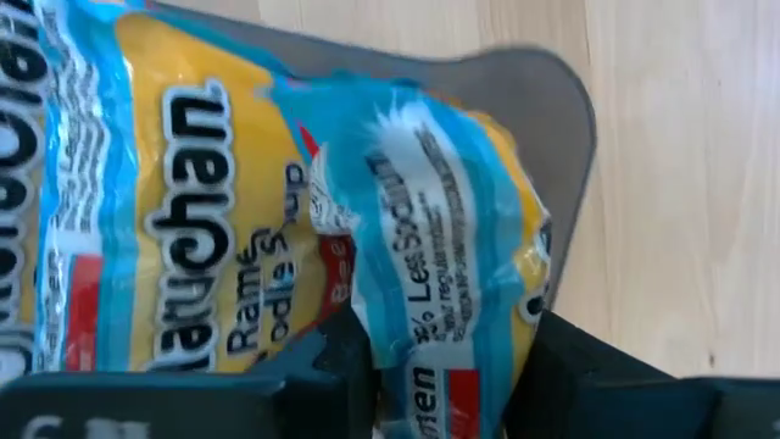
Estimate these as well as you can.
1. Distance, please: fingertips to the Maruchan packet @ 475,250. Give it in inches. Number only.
1.9
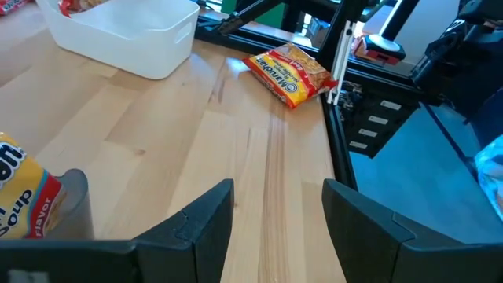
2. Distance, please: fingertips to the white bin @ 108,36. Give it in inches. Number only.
14.3
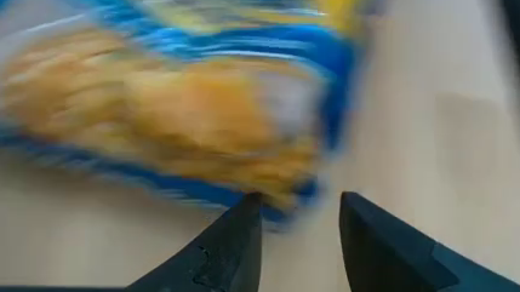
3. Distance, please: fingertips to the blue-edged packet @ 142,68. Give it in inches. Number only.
2.6
